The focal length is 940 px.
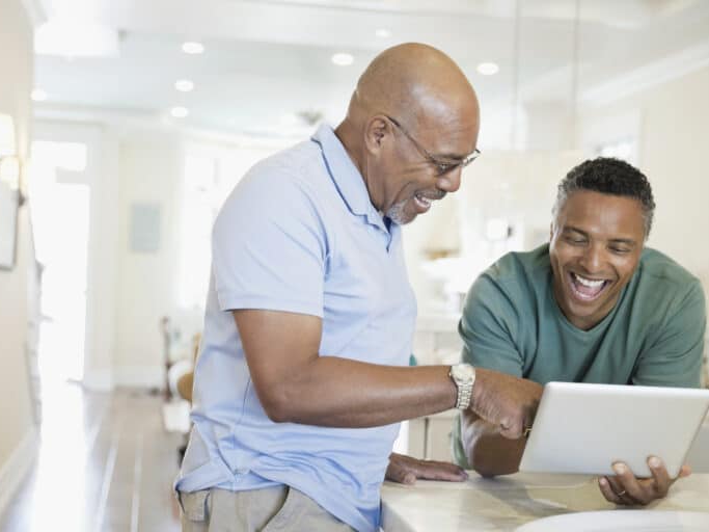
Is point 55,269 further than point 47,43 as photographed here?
Yes

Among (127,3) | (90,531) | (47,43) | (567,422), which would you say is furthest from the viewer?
(47,43)

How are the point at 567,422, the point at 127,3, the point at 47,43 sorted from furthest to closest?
the point at 47,43, the point at 127,3, the point at 567,422

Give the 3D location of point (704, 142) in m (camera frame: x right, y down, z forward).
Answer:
(2.46, -0.87, 6.65)

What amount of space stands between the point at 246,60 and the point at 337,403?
6.52m

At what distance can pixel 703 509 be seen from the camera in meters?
1.41

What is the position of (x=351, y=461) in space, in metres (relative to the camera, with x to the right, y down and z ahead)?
(0.00, 0.28, 1.34)

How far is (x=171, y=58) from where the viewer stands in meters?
7.42

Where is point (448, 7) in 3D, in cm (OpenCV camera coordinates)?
(55, -150, 547)

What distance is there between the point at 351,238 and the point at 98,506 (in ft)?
12.8

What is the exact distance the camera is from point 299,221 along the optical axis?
124 cm

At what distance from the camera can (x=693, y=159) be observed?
678 centimetres

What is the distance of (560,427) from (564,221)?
0.66 m

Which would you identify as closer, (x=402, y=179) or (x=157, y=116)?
(x=402, y=179)

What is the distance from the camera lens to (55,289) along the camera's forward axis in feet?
32.7

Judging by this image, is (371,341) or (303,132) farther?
(303,132)

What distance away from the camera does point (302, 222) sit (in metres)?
1.24

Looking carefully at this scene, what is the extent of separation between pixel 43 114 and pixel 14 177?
5119mm

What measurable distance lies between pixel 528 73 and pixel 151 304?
5.05 metres

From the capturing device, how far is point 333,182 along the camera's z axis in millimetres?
1340

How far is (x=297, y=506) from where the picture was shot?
4.23ft

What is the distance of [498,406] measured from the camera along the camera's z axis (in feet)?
4.22

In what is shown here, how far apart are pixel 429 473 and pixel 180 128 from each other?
30.2 ft
